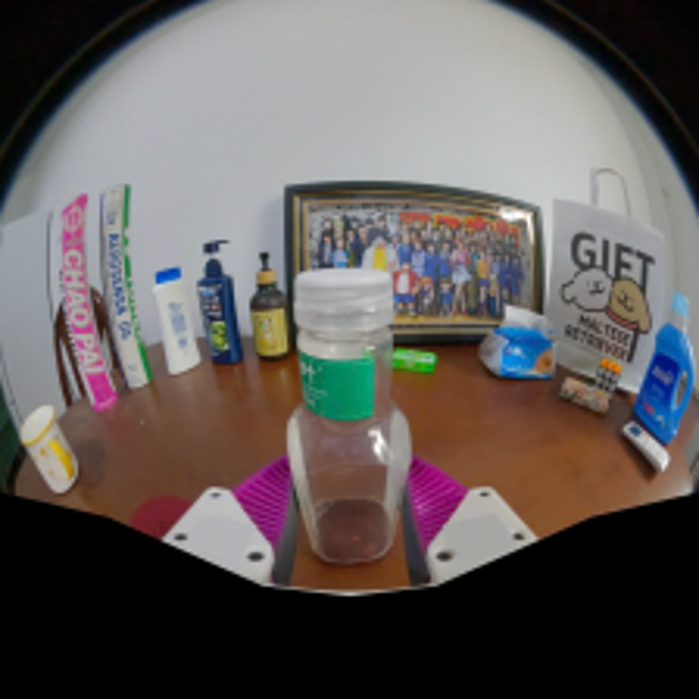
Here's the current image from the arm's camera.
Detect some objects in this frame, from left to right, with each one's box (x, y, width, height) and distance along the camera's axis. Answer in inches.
1. dark blue pump bottle: [197, 240, 46, 125]; 17.4 in
2. framed group photo: [284, 184, 259, 159]; 21.0 in
3. small green box: [393, 350, 44, 21]; 18.4 in
4. blue tissue pack: [477, 309, 78, 69]; 15.9 in

